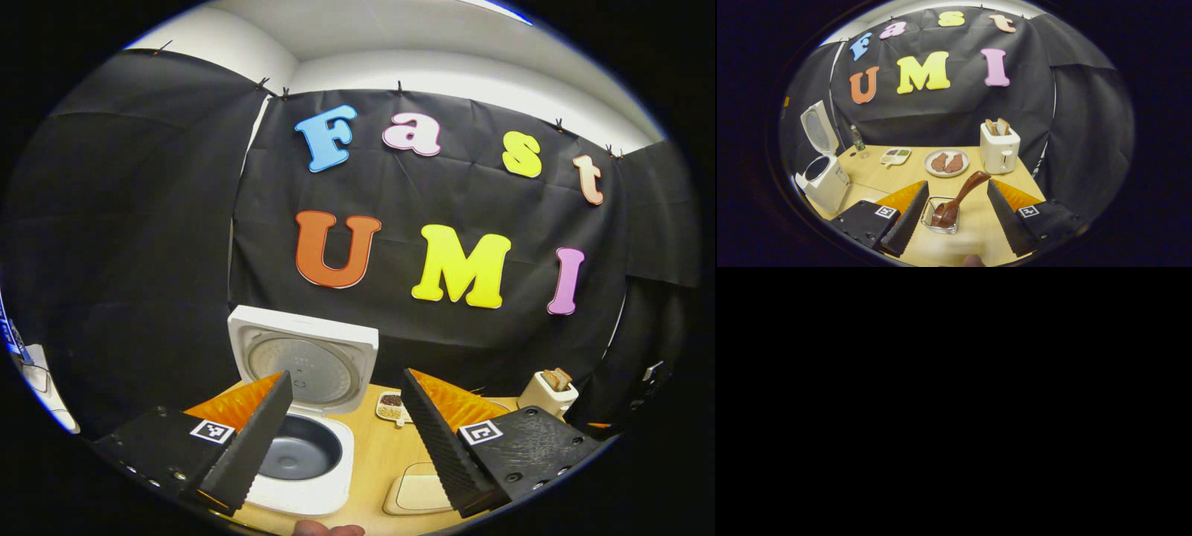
Estimate how far the plate at pixel (928, 161) lies from the wooden spoon at pixel (958, 200) in the physical scene. Say it as you would aloud.
thirty-five centimetres
Estimate how far the white toaster at pixel (998, 152) lies from the point at (888, 167) in the physical scene. Say it as you would aloud.
fifty centimetres
Estimate how far the bottle at pixel (857, 139) lies from the point at (947, 52) in the physical scene. Say it as you would aloud.
eighty-two centimetres
Estimate how far the point at (896, 132) lies from the point at (1014, 56) in the physical scene. Say it as you would aloud.
one hundred three centimetres
Estimate how far the point at (881, 168) lies from the point at (1024, 80) in the physical scene. Say it as you would aloud.
one hundred four centimetres
Estimate the distance between the camera and the bottle at pixel (857, 139). Say it as you would aloud.
fifty centimetres
Estimate depth: the white toaster at pixel (998, 152). Say it as you would aloud.
thirty-eight centimetres
